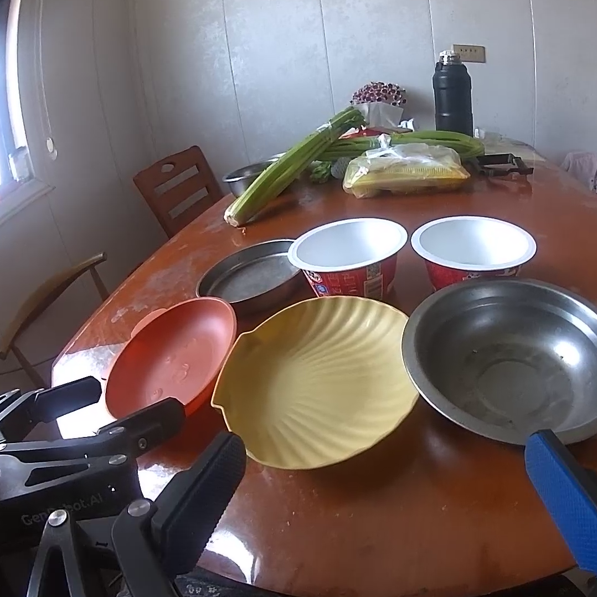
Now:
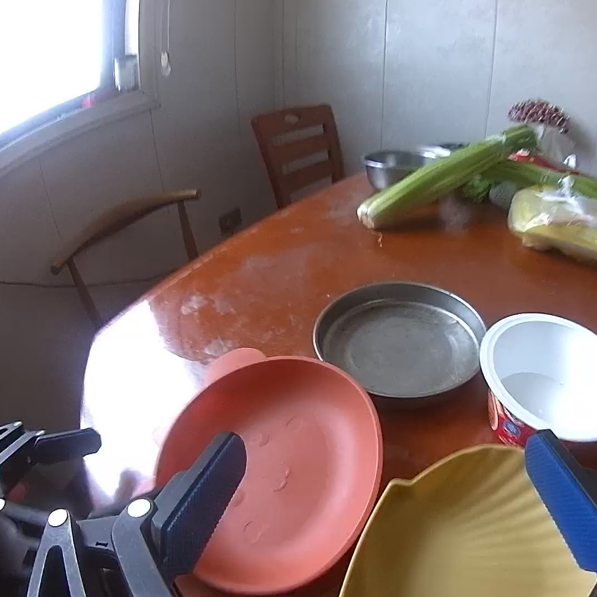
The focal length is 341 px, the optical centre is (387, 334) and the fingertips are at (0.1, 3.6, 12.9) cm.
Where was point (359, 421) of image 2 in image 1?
[224, 318]
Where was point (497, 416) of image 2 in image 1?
[311, 283]
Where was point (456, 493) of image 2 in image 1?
[292, 338]
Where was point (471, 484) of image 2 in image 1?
[302, 330]
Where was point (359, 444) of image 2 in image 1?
[227, 331]
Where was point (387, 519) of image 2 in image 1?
[243, 358]
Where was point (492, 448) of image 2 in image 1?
[308, 301]
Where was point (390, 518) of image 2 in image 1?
[245, 357]
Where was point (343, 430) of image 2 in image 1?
[218, 329]
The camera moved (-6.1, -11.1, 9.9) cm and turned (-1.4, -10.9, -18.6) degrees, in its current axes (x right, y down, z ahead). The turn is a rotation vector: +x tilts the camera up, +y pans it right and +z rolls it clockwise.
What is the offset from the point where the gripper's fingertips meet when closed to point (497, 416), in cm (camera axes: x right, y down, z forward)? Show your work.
In image 1: (311, 283)
Lens distortion: small
Without the rotation = (311, 283) rotated by (1.4, 10.9, 18.6) degrees = (397, 265)
Parallax in y = 265 - 416 = -151 px
Pixels from centre = 265 - 334 = -69 px
Depth = (focal length × move down - pixels from centre × move ahead) / parallax = (341 × (-11.1) - (-69) × 9.9) / (-151) = (-3785.1 - (-683.1)) / (-151) = -3102 / (-151) = 20.5 cm
Right of the camera ≈ 7.0 cm
Down from the camera ≈ 5.2 cm
From the fingertips = (right, down, depth) - fingertips = (7.0, 5.2, 20.5) - (0.1, 3.6, 12.9) = (6.9, 1.6, 7.6) cm
Is that point where the fingertips would close? no
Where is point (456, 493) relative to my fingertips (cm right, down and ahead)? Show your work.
In image 1: (292, 338)
Lens distortion: too large to triangulate
Depth by eye ≈ 17.6 cm
Right of the camera ≈ 3.9 cm
Down from the camera ≈ 9.0 cm
From the fingertips = (right, down, depth) - fingertips = (3.9, 9.0, 17.6) - (0.1, 3.6, 12.9) = (3.8, 5.4, 4.7) cm
Is that point where the fingertips would close? no
